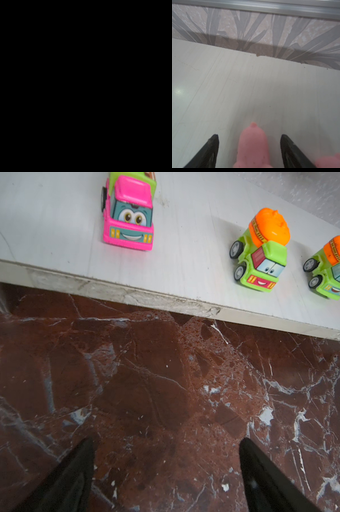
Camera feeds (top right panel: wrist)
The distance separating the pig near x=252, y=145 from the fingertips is 0.012 m.
